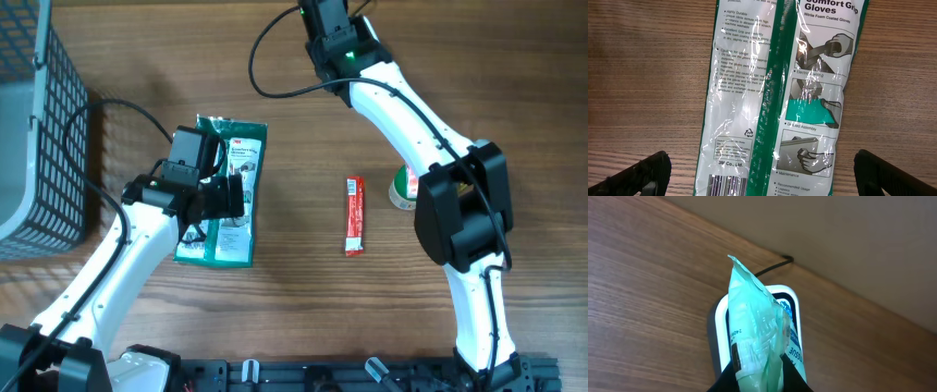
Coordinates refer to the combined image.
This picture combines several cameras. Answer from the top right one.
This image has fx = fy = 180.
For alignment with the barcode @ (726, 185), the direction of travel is left.
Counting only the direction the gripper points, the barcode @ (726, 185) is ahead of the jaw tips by 4 centimeters.
